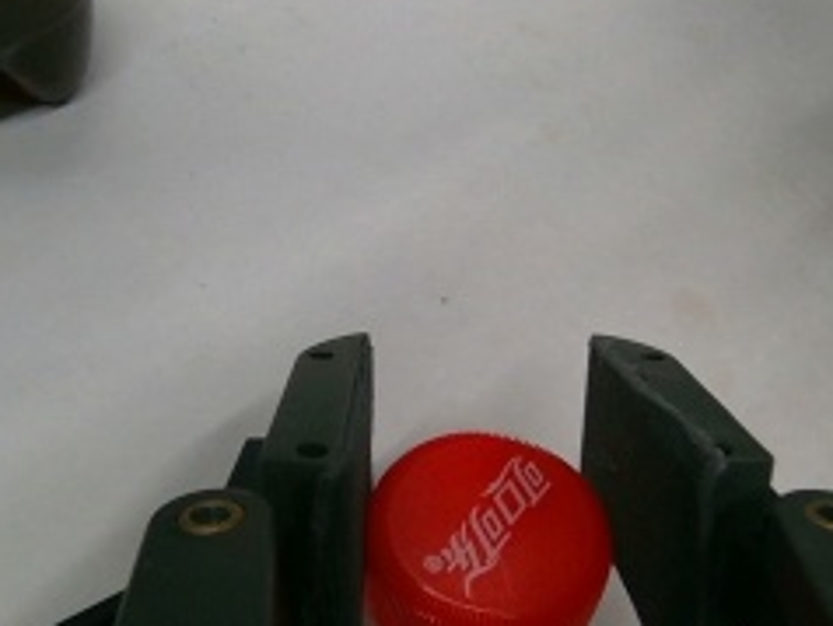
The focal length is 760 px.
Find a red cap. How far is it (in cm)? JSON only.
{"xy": [488, 554], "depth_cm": 8.5}
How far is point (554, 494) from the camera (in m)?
0.090
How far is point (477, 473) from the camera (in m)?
0.090
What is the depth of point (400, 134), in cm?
15.2
